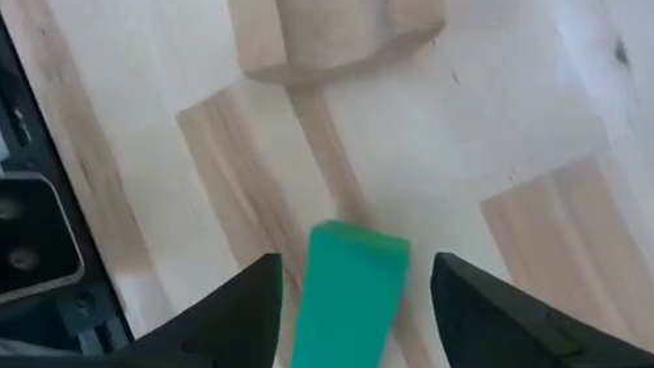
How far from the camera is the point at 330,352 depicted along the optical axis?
133mm

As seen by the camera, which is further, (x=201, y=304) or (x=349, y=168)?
(x=349, y=168)

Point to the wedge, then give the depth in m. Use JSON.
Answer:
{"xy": [347, 305], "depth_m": 0.125}

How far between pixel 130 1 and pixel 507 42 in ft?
0.437

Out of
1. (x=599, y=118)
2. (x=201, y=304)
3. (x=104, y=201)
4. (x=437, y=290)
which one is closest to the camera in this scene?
(x=201, y=304)

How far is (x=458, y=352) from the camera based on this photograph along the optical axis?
87 millimetres

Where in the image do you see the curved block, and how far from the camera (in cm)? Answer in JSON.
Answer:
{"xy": [333, 15], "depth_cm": 12.1}

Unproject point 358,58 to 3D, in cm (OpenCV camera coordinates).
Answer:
(0.9, -3.7, 12.4)

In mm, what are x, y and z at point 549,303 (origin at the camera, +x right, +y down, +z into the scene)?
(70, 38, 132)

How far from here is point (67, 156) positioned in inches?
6.42

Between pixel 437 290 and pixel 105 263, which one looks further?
pixel 105 263

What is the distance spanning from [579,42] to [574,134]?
27 mm

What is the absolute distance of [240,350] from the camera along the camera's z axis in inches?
2.64

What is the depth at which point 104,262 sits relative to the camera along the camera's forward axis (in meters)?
0.162

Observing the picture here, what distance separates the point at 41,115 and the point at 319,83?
4.47 inches

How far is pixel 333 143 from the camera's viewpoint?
0.470 feet

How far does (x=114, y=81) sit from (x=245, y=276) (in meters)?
0.112

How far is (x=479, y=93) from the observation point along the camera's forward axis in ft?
0.439

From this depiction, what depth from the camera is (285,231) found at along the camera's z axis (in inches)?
5.81
